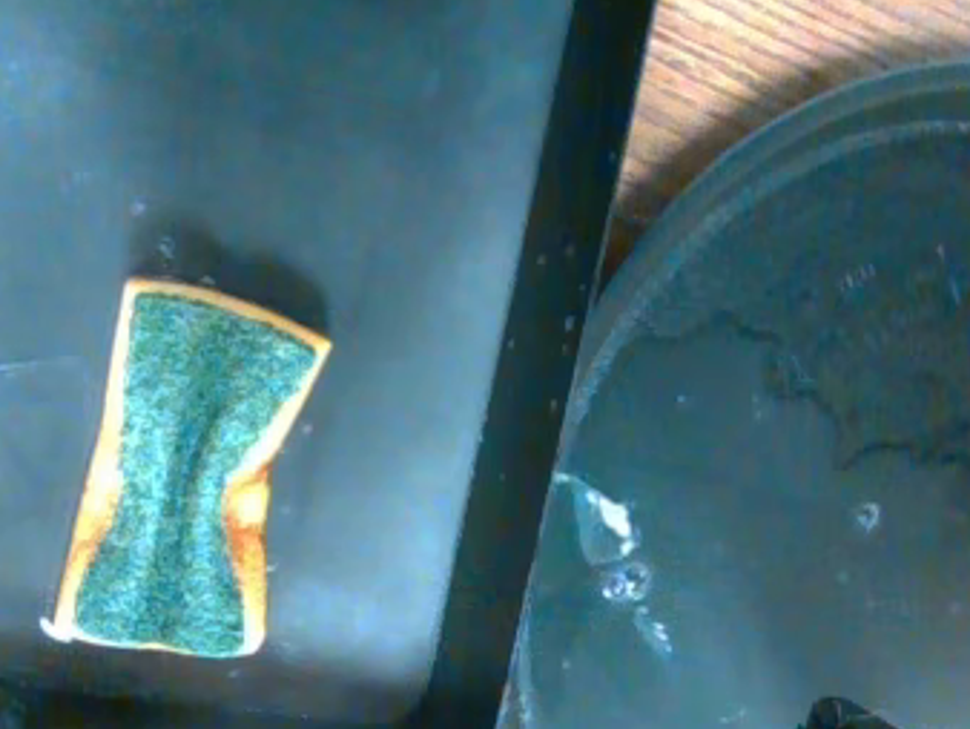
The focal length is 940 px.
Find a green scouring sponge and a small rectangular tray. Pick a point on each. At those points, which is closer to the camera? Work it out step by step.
Green scouring sponge: at (216, 365), depth: about 23.6 cm
Small rectangular tray: at (274, 99), depth: about 26.1 cm
Depths: 23.6 < 26.1
Answer: green scouring sponge
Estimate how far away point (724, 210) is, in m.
0.29
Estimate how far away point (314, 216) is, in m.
0.27
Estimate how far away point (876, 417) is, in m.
0.32
